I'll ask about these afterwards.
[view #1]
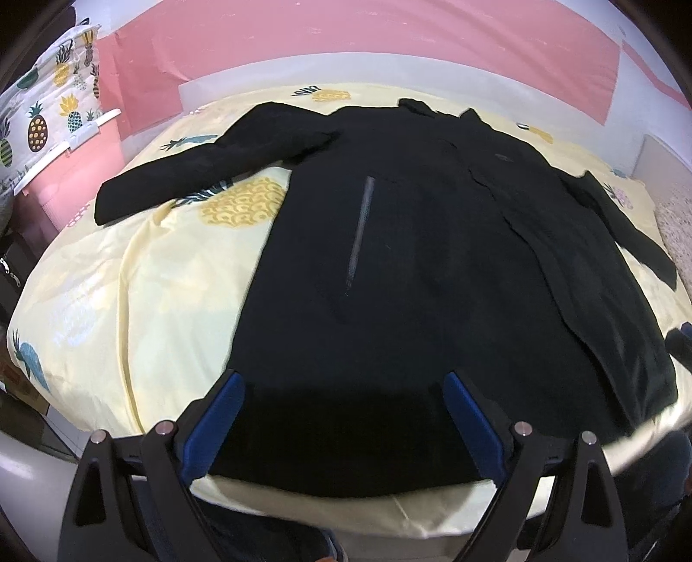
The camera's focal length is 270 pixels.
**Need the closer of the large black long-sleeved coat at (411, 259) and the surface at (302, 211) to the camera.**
The large black long-sleeved coat at (411, 259)

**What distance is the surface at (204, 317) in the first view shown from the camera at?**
17.6 centimetres

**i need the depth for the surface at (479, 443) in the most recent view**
7.2 centimetres

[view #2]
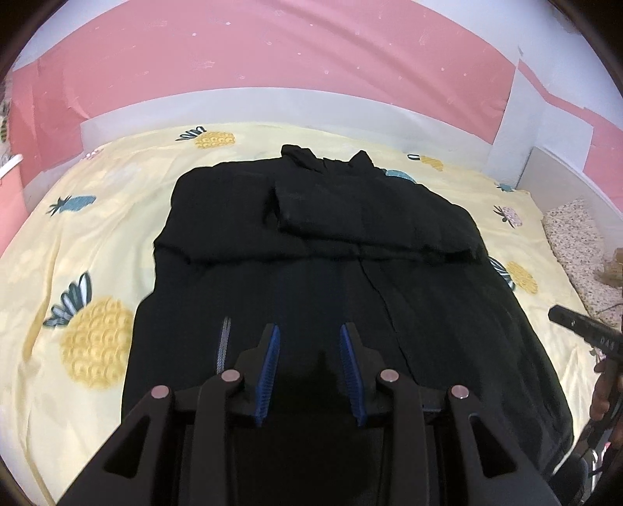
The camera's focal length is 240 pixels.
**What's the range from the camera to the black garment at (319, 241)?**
26.0 centimetres

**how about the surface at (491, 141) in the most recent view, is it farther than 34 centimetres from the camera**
Yes

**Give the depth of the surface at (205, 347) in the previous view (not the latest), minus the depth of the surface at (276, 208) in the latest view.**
-11.9 centimetres

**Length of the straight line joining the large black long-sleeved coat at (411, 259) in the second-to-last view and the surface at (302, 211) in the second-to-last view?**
10.3 centimetres

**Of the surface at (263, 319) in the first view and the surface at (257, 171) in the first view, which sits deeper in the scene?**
The surface at (257, 171) in the first view

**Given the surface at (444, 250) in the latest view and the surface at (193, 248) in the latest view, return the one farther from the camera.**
The surface at (444, 250) in the latest view

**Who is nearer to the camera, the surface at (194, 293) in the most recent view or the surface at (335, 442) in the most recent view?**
The surface at (335, 442) in the most recent view

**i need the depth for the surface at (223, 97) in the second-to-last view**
66.8 centimetres

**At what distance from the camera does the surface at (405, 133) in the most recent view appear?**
67.9 centimetres

